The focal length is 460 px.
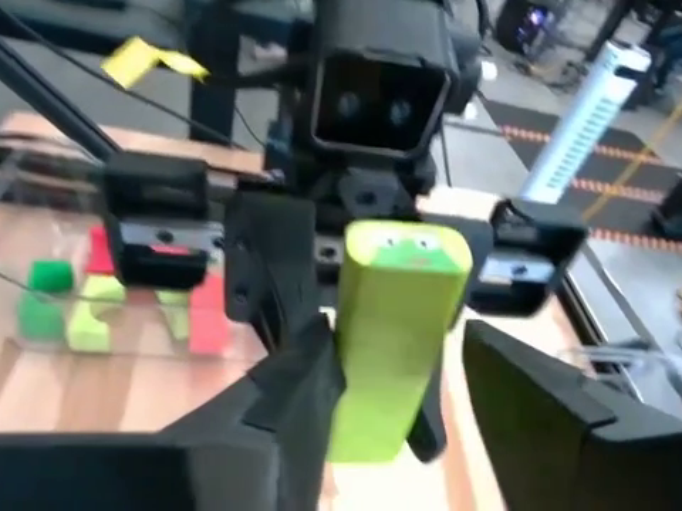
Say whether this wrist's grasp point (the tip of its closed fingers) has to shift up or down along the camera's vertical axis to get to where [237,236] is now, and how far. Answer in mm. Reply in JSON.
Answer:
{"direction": "up", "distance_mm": 25}

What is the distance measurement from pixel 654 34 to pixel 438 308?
5633 millimetres

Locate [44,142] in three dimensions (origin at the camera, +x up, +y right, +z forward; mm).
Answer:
(135, -353, 560)

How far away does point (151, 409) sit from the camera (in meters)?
0.377

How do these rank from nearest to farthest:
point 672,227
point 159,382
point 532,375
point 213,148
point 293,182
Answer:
point 532,375, point 293,182, point 159,382, point 213,148, point 672,227

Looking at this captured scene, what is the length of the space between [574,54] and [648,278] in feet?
10.584

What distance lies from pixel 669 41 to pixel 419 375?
575.8 cm

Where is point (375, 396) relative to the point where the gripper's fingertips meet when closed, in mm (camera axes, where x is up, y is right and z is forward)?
(-14, -7, -1)

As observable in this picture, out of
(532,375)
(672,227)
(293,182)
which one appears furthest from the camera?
(672,227)

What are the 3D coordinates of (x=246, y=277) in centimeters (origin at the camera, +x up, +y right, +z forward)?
(-0.8, -3.4, 16.6)

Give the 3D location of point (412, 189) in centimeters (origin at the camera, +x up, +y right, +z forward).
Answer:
(2.7, 2.9, 18.4)

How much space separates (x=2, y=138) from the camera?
1.785ft

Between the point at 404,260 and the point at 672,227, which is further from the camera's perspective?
the point at 672,227

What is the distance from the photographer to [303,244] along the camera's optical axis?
151 mm

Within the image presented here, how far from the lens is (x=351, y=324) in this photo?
94 mm

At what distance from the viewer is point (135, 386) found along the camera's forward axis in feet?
1.274

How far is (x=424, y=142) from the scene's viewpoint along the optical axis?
0.169 m

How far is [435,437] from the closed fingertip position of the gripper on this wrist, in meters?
0.040

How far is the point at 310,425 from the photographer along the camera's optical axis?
7.5 cm

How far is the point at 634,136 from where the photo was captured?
3944 mm

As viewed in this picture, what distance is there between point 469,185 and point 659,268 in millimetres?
1190

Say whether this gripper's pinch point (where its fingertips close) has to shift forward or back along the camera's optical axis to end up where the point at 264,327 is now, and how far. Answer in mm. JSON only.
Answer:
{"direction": "forward", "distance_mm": 63}

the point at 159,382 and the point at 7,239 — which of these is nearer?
the point at 159,382

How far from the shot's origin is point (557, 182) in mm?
2047

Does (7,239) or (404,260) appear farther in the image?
(7,239)

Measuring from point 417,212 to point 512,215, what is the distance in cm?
3.7

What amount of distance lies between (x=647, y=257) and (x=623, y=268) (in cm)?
28.4
